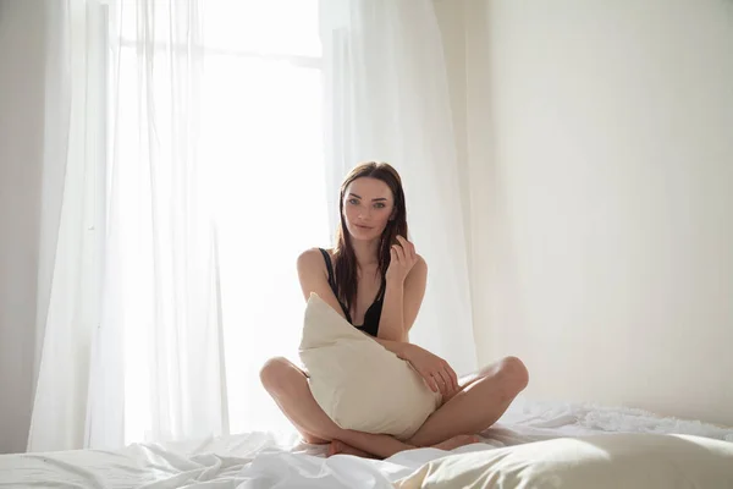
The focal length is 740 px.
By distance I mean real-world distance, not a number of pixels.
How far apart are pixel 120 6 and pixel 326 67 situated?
0.90 m

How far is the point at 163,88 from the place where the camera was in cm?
301

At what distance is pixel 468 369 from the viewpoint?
3.26 meters

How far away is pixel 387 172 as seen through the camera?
2.30 metres

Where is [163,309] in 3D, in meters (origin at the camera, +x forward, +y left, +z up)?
(2.88, 0.79, -0.25)

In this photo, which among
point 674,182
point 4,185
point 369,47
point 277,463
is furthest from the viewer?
point 369,47

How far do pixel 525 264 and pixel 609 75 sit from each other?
0.89m

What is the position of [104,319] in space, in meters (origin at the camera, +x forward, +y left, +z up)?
(2.76, 0.98, -0.28)

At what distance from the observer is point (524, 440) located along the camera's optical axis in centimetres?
179

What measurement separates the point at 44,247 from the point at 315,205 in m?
1.12

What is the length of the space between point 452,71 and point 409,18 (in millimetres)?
376

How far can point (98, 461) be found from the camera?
65.6 inches

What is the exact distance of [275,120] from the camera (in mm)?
3256

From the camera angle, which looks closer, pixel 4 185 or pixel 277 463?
pixel 277 463

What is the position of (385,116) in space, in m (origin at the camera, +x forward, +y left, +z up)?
(3.36, -0.09, 0.58)

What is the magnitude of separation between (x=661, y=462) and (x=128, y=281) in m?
2.30

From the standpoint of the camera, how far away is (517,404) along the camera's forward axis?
92.9 inches

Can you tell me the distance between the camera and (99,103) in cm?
290

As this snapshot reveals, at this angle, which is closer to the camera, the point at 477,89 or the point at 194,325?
the point at 194,325

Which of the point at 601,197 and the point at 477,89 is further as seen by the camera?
the point at 477,89

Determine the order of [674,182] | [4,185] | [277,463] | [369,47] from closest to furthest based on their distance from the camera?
[277,463] < [674,182] < [4,185] < [369,47]

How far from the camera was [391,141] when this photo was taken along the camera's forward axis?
11.0 feet

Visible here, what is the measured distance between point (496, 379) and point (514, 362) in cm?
7
